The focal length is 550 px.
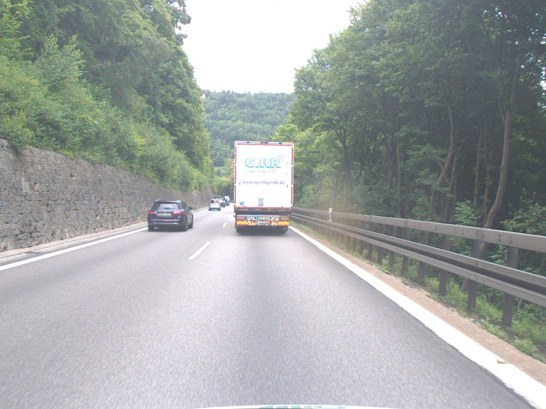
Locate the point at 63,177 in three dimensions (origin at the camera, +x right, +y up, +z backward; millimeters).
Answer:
(-7864, 965, -20660)

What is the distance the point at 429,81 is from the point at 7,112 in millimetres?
15907

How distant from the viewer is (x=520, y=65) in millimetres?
16558

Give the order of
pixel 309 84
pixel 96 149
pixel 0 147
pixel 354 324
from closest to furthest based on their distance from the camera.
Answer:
pixel 354 324
pixel 0 147
pixel 96 149
pixel 309 84

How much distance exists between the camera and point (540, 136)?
24354 millimetres

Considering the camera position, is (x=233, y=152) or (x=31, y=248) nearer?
(x=31, y=248)

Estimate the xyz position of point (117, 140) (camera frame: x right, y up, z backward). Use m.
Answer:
(-8.61, 3.36, -30.47)

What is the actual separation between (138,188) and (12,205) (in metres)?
19.2

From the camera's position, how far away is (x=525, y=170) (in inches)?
1195

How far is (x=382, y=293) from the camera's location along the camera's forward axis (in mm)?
9072

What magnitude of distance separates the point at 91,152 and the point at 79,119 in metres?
2.21

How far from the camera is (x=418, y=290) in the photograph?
972cm

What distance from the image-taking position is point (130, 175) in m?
33.6

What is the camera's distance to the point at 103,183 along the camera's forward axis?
26.4 m

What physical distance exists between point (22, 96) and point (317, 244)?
10969 millimetres

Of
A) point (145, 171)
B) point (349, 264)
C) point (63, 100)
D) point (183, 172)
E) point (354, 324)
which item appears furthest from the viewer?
point (183, 172)

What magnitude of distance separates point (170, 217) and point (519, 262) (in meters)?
19.1

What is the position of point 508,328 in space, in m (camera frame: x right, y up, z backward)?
(3.16, -1.59, -7.40)

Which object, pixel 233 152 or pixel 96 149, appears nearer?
pixel 233 152

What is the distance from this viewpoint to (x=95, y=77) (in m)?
41.4

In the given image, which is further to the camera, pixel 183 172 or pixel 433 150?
pixel 183 172

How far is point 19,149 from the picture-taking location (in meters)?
16.7

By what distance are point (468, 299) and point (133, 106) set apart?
148 feet
